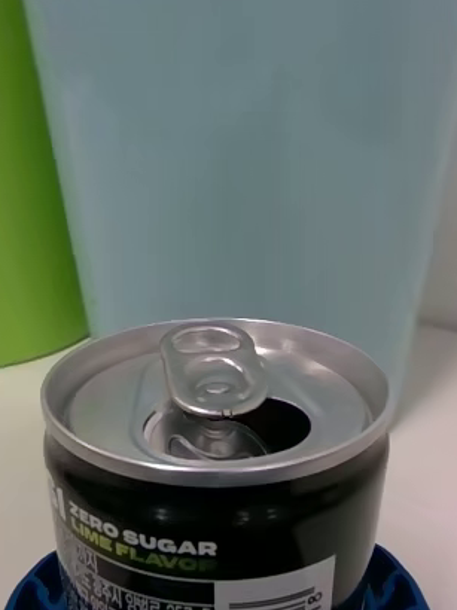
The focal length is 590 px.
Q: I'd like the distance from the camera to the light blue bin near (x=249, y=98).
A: 0.16 metres.
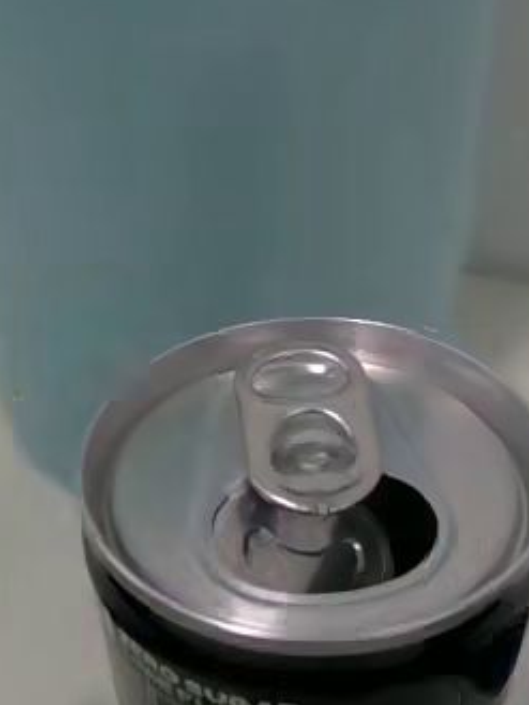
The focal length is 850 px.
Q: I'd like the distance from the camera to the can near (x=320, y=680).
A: 0.08 metres.
